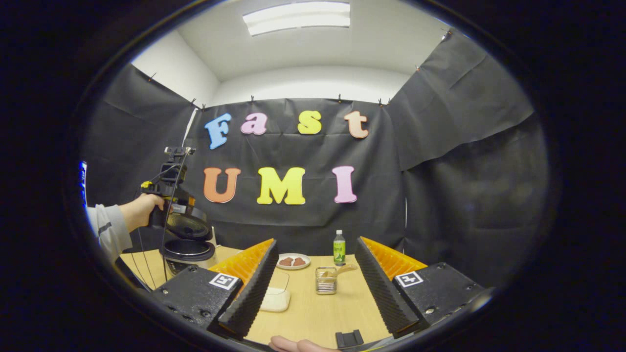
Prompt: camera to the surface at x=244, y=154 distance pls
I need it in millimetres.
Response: 1104

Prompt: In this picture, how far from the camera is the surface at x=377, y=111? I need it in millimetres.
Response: 1183

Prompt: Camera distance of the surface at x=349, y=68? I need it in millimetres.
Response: 1671

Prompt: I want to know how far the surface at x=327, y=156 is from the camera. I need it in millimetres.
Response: 1128

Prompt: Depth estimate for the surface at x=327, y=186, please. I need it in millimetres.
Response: 1092

